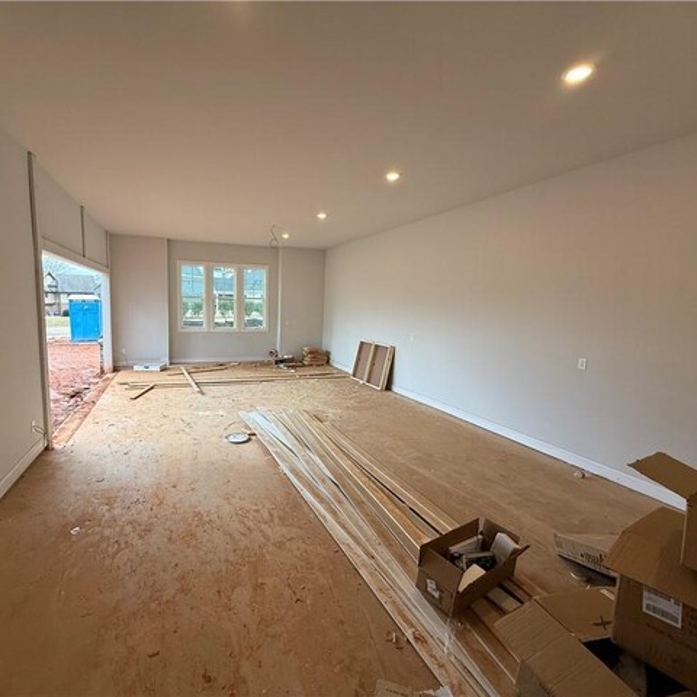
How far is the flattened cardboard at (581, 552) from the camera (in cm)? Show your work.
Endpoints: (553, 539), (616, 539)
Real size ≈ 34.8 cm
Size in the image = 616 - 553 = 63 px
Focal length ≈ 370 px
Distance = focal length · real size / size in the image = 370 · 34.8 / 63 = 204.4 cm
